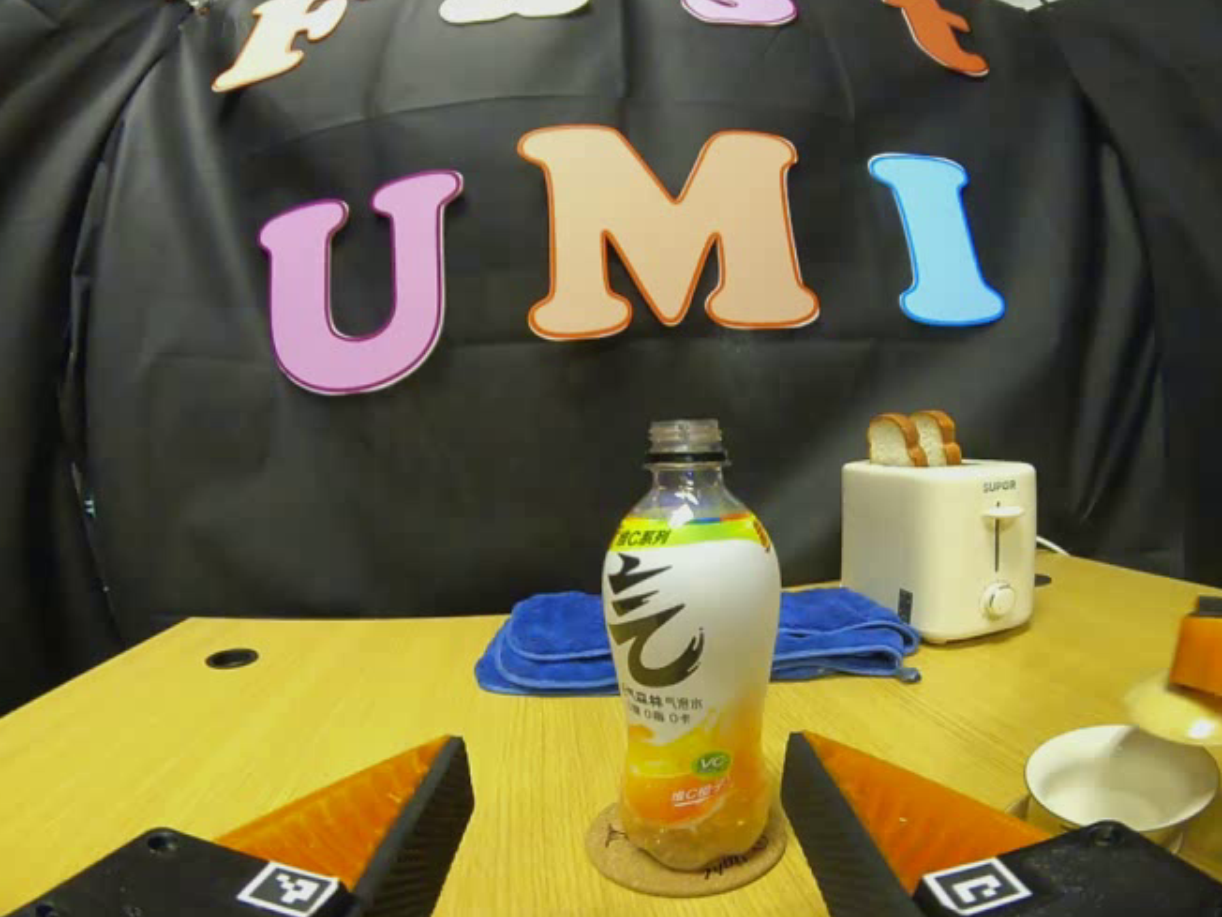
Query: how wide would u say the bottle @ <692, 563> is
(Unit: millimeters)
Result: About 52 mm across.
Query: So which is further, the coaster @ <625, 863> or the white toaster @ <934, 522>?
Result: The white toaster is more distant.
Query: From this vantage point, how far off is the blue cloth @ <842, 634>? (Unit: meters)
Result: Its depth is about 0.412 m.
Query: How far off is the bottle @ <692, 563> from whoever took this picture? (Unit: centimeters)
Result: Its depth is about 17.6 cm.
